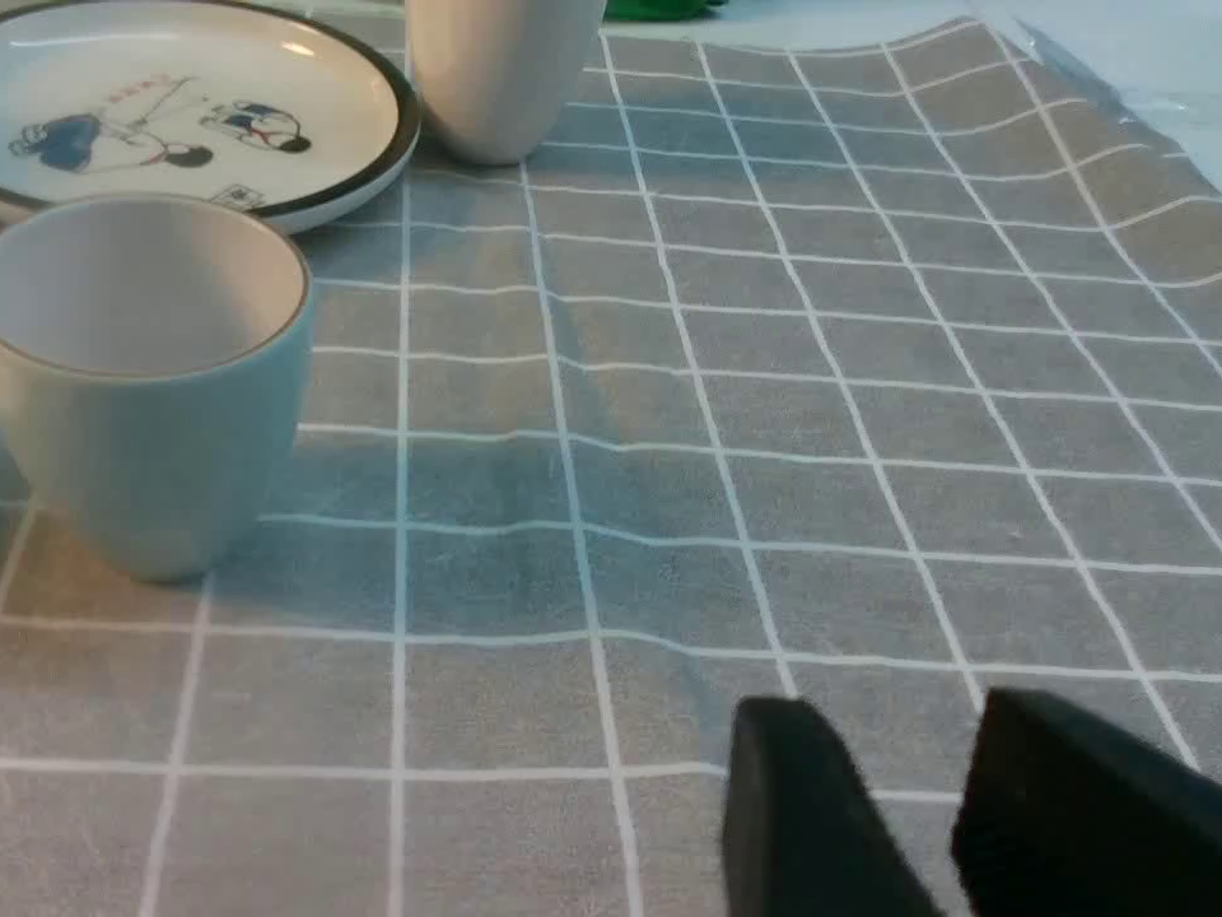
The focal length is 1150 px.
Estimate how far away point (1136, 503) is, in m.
0.359
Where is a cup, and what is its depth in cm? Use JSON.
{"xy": [138, 383], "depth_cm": 23.1}
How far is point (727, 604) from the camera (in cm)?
30.8
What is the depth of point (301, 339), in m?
0.252
